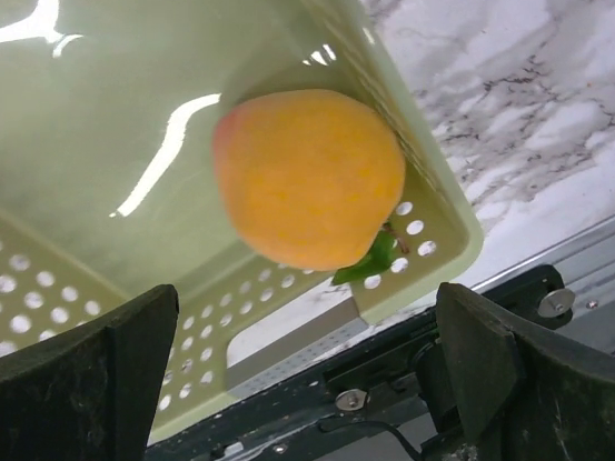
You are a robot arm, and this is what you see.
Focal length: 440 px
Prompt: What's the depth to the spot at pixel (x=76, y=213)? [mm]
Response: 240 millimeters

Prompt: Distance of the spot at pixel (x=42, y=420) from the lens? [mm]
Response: 78 millimeters

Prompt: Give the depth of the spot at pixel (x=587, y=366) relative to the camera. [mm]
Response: 74 millimeters

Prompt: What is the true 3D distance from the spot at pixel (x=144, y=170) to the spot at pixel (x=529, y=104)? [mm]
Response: 211 millimeters

